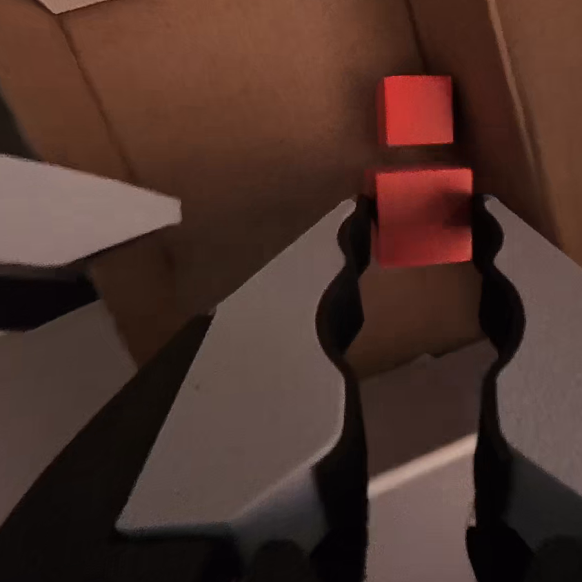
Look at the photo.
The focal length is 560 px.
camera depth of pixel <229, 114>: 17.8 centimetres
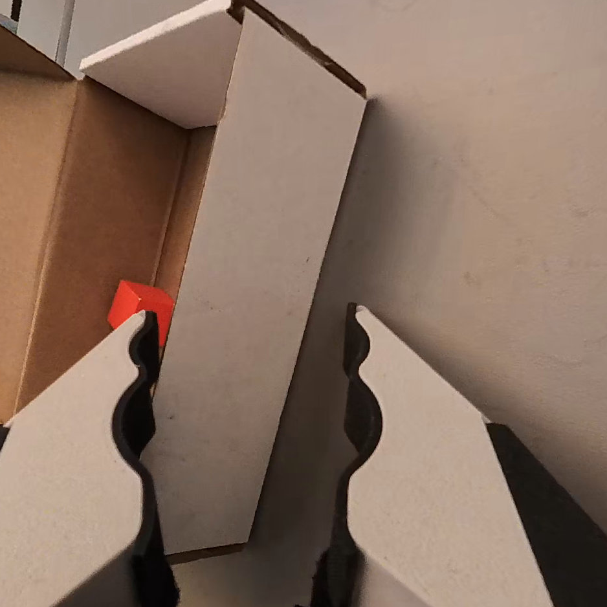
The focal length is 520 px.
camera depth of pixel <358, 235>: 16.4 centimetres
